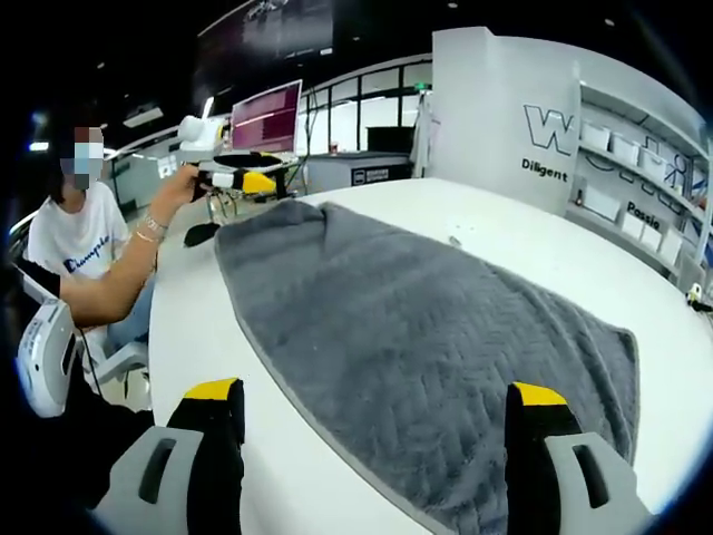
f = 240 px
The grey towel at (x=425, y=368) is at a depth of 0.6 feet.
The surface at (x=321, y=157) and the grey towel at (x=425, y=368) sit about 8.8 feet from each other.
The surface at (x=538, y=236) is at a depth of 1.6 feet.
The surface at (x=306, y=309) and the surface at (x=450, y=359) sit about 0.5 feet from each other.
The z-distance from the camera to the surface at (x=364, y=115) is 12.4 feet.
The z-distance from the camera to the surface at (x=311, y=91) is 13.9 feet.
